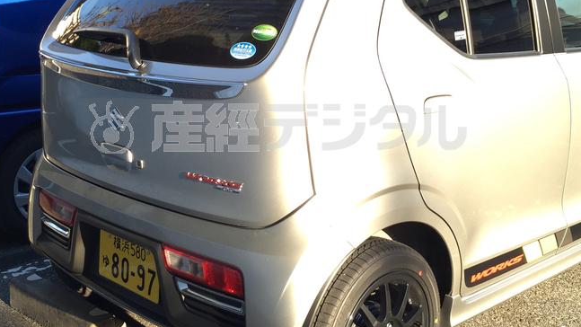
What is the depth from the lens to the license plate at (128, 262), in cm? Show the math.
Opposite edges: (101, 230), (158, 303)
Real size across the line of sight ≈ 28.5 cm
Size in pixels = √((158 − 101)² + (303 − 230)²) = 93 px
Focal length ≈ 770 px
Depth = focal length × real size / size in pixels = 770 × 28.5 / 93 = 236.0 cm
